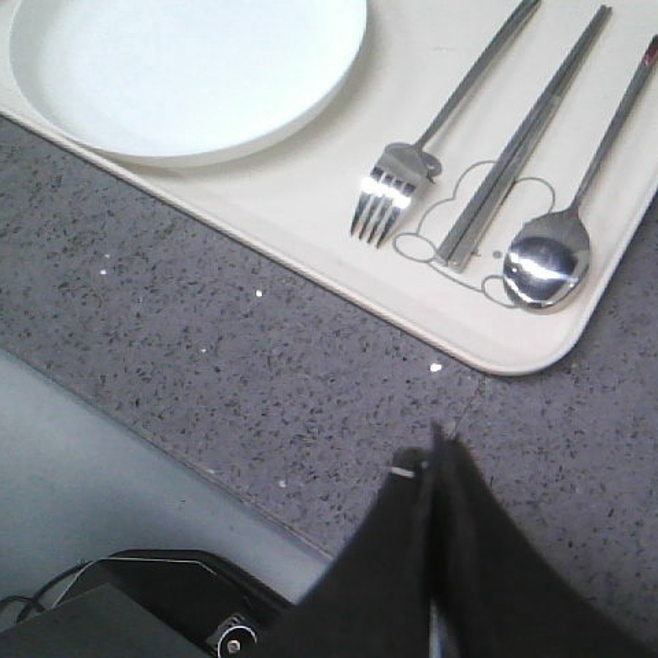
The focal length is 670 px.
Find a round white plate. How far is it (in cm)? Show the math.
Location: (177, 82)
Edges: (18, 82), (340, 82)
Apparent size = 340 - 18 = 322 px
Physical size ≈ 16.3 cm
Distance = focal length × physical size / apparent size = 670 × 16.3 / 322 = 33.9 cm
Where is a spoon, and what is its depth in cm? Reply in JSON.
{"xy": [546, 261], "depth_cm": 30.6}
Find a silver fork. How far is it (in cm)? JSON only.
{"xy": [403, 165], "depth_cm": 33.5}
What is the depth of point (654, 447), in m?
0.278
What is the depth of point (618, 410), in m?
0.285
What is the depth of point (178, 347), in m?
0.298
